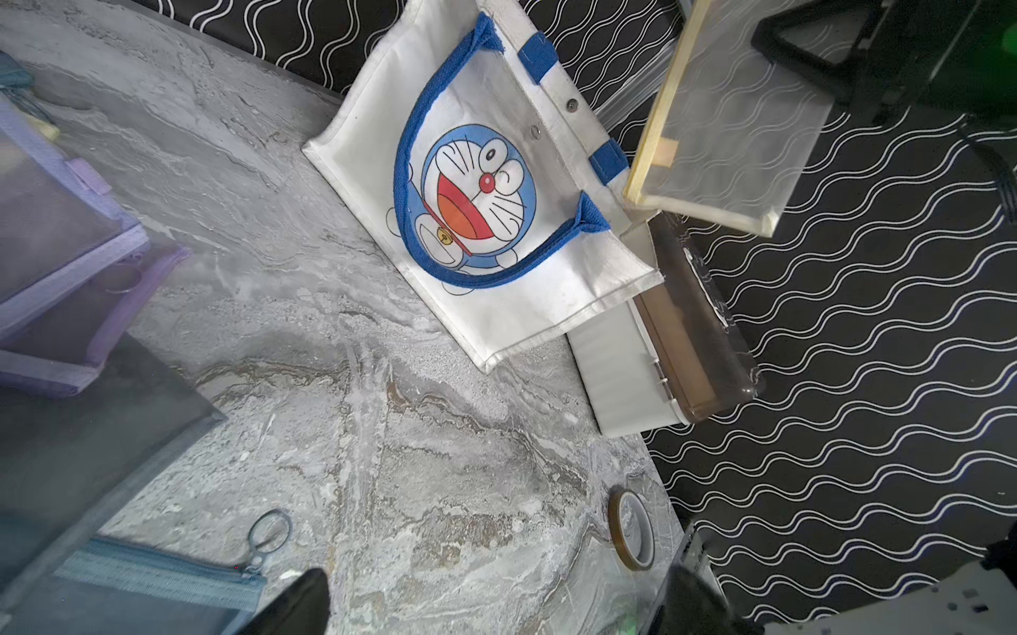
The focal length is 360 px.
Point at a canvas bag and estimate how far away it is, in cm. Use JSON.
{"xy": [464, 153], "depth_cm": 31.8}
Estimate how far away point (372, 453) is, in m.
0.294
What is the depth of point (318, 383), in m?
0.282
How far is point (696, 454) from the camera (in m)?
0.624
